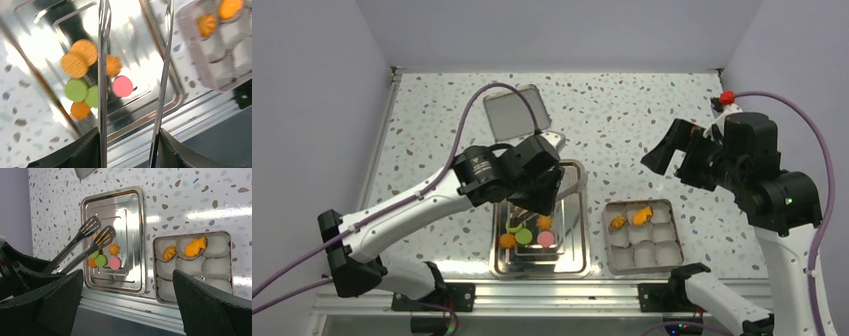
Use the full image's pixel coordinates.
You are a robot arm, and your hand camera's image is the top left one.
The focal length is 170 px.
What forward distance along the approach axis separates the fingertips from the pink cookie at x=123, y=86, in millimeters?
169mm in the pointing direction.
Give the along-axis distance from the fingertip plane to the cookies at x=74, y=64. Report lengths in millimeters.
That'd be 166mm.
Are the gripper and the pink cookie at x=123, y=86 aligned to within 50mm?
No.
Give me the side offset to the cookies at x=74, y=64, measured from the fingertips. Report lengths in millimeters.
Probably 104mm left.
